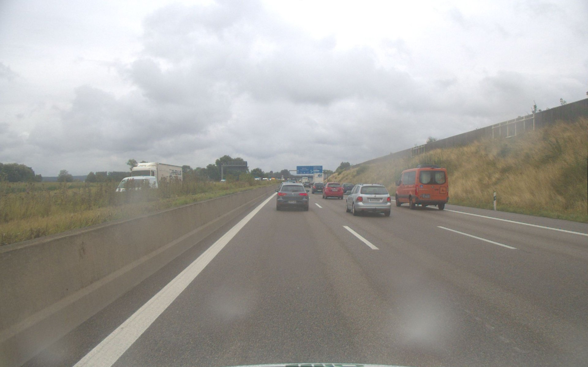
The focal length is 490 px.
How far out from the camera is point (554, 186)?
3103 cm

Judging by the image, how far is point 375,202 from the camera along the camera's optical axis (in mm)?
21326

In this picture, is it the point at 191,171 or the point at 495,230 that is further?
the point at 191,171

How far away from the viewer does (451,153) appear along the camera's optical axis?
227 ft

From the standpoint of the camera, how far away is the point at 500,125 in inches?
2309

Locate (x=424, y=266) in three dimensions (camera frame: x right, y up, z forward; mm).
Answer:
(2327, -1510, 9135)

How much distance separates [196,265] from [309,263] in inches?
82.1

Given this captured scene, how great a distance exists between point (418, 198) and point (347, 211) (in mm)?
4830

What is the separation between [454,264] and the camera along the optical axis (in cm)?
946

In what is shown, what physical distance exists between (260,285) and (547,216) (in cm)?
1980

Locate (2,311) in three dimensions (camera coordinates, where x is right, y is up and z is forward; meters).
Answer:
(-2.34, -0.99, 3.90)

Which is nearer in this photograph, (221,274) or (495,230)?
(221,274)

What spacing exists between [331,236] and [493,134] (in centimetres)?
5246

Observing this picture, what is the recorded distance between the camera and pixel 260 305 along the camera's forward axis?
6.21m

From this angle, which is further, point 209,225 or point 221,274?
point 209,225

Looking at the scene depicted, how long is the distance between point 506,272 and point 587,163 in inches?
1023

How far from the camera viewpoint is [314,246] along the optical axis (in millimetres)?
11769

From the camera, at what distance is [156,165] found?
6245 centimetres

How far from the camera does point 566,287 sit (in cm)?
749

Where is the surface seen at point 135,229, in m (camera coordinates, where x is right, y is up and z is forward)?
(-2.49, -0.71, 7.51)

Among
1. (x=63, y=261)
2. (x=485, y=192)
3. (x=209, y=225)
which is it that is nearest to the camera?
(x=63, y=261)

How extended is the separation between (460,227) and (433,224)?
112cm

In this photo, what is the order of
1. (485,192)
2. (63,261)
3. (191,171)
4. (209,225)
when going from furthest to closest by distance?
(485,192) > (191,171) > (209,225) > (63,261)
